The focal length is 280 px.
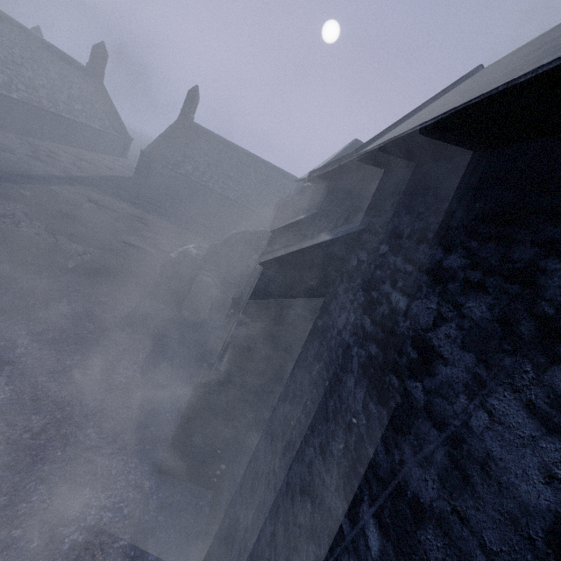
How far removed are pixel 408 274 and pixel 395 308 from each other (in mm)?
334

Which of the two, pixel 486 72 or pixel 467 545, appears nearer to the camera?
pixel 467 545

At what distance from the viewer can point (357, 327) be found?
306 centimetres

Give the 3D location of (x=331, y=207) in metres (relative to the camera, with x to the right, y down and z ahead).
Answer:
(1.27, -1.81, 6.94)

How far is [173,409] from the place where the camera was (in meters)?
7.06

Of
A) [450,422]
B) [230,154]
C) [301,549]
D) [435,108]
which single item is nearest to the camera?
[450,422]

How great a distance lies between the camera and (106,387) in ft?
22.1

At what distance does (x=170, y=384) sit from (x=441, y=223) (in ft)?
25.2

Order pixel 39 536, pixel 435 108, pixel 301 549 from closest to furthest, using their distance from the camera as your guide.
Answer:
1. pixel 301 549
2. pixel 39 536
3. pixel 435 108

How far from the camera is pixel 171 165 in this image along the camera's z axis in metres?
33.1

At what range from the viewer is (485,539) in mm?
1195

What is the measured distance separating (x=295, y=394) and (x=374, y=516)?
212 centimetres

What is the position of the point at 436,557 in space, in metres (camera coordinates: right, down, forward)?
(0.75, 1.32, 1.34)

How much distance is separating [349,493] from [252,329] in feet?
9.35

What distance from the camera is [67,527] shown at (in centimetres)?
430

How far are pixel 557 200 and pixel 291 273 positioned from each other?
10.2 ft

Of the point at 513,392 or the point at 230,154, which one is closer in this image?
the point at 513,392

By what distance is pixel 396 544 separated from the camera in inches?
61.2

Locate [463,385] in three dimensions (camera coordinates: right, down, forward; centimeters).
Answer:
(104, 60, 160)

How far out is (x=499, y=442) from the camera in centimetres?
130

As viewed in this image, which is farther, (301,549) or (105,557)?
(105,557)

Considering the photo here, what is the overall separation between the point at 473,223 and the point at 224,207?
34.5 m

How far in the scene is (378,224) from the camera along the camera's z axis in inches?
147
